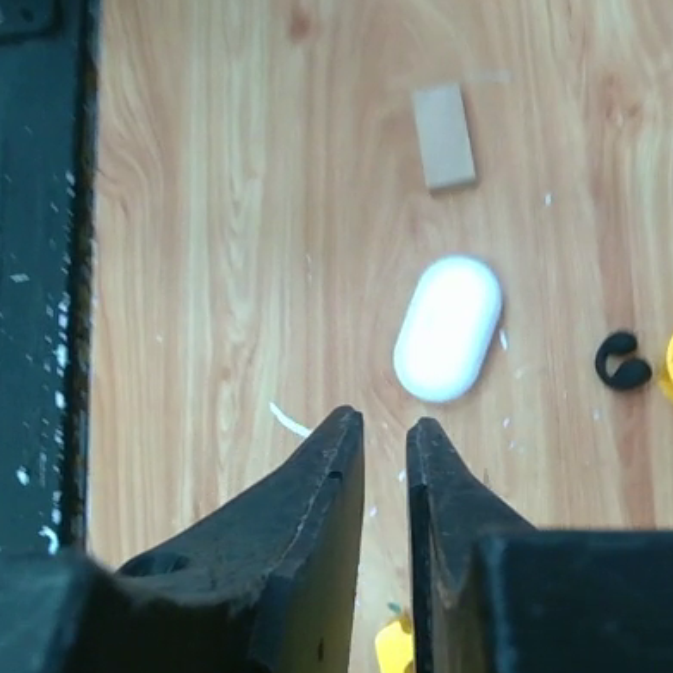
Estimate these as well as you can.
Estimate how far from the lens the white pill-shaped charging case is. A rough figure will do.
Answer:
33 cm
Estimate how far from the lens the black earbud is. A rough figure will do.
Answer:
32 cm
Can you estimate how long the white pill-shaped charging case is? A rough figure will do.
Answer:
7 cm
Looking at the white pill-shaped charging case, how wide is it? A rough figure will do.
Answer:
4 cm
